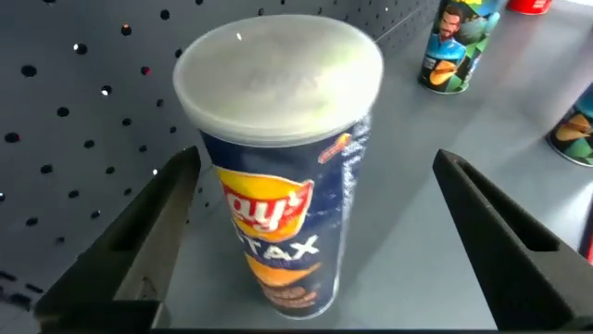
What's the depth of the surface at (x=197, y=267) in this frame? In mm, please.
That's 277 millimeters.

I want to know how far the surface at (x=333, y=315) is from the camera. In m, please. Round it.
Somewhere near 0.24 meters.

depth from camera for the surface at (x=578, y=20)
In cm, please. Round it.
It's about 55 centimeters away.

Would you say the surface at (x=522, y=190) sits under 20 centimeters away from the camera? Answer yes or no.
no

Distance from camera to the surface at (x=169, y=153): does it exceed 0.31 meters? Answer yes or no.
no

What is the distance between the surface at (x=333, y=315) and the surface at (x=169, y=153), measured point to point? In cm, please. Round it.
roughly 18 centimeters

